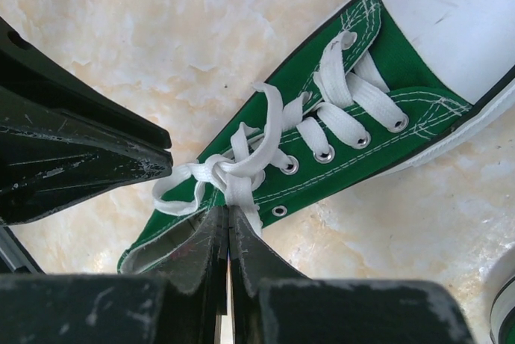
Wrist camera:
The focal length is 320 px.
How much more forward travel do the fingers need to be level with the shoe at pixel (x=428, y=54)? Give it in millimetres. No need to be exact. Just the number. 43
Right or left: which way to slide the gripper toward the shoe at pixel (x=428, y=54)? right
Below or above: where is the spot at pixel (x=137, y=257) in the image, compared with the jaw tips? below
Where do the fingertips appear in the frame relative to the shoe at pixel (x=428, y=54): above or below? below
